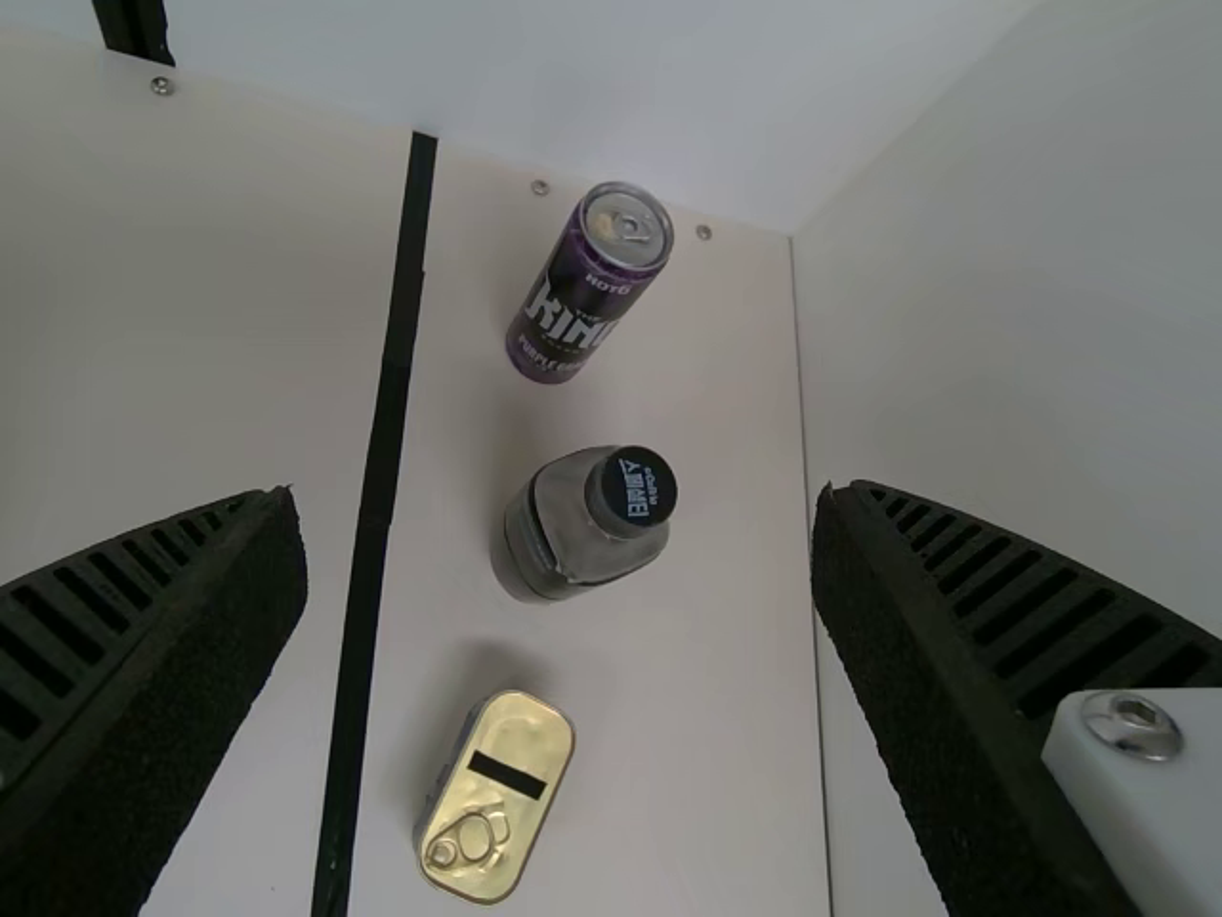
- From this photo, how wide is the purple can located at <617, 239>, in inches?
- 2.1 inches
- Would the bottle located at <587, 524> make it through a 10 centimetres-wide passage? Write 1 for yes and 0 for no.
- 1
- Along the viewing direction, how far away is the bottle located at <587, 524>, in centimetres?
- 34.9 centimetres
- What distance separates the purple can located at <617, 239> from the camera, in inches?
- 15.5 inches
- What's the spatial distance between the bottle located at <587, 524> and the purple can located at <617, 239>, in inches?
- 6.0 inches
